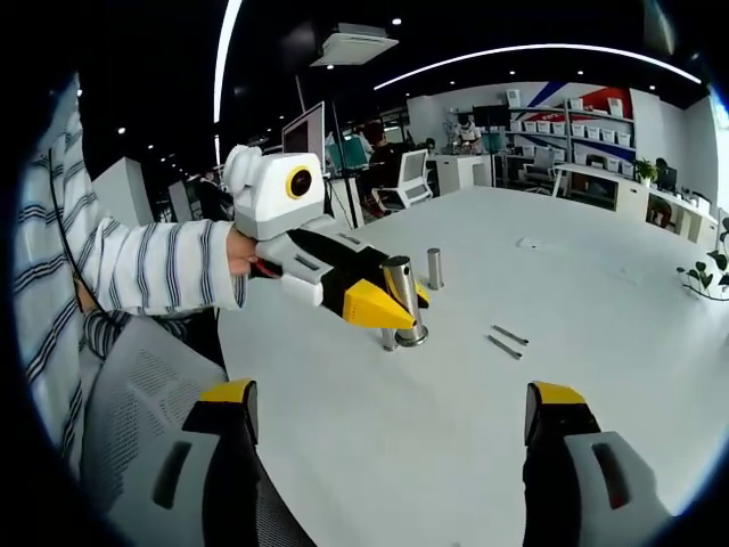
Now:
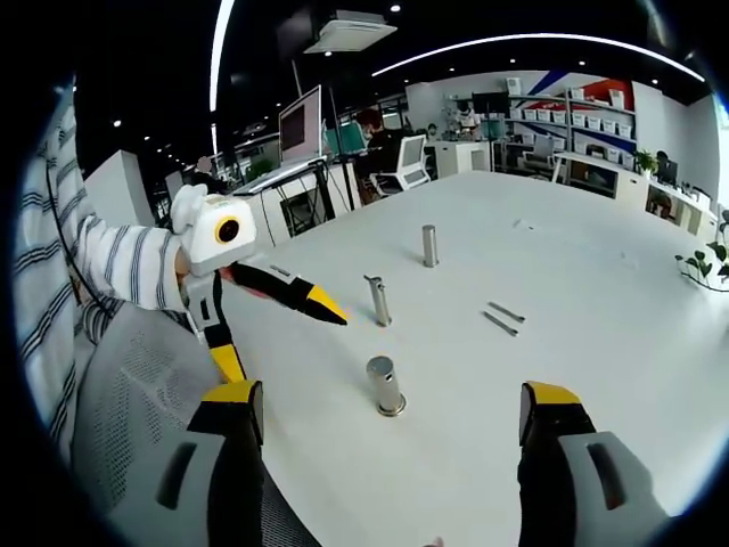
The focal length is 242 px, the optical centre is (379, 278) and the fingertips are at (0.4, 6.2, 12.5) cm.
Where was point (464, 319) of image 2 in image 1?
[468, 344]
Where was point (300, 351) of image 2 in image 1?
[304, 371]
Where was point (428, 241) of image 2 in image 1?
[433, 263]
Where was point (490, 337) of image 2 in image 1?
[494, 361]
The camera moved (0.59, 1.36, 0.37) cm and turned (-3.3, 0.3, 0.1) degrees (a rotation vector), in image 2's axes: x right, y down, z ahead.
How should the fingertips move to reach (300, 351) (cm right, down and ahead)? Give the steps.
Same point in image 1: (304, 371)
Lens distortion: small
With the camera's turn undone = (304, 371) rotated by (3.3, -0.3, -0.1) degrees = (304, 356)
Shift in y = 356 - 351 = 5 px, too small to triangulate
Depth by eye ~ 27.1 cm
Right of the camera ~ -9.5 cm
Down from the camera ~ 8.7 cm
Offset = (right, down, depth) - fingertips = (-9.5, 8.7, 27.1) - (0.4, 6.2, 12.5) = (-9.9, 2.5, 14.6) cm
Between the fingers? no
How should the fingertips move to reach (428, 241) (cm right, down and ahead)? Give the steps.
Same point in image 1: (433, 263)
Lens distortion: small
With the camera's turn undone = (433, 263) rotated by (3.3, -0.3, -0.1) degrees = (432, 249)
Shift in y = 249 - 241 = 8 px, too small to triangulate
Depth by eye ~ 35.4 cm
Right of the camera ~ 7.4 cm
Down from the camera ~ -5.7 cm
Offset = (right, down, depth) - fingertips = (7.4, -5.7, 35.4) - (0.4, 6.2, 12.5) = (7.0, -11.9, 22.9) cm
Between the fingers? no
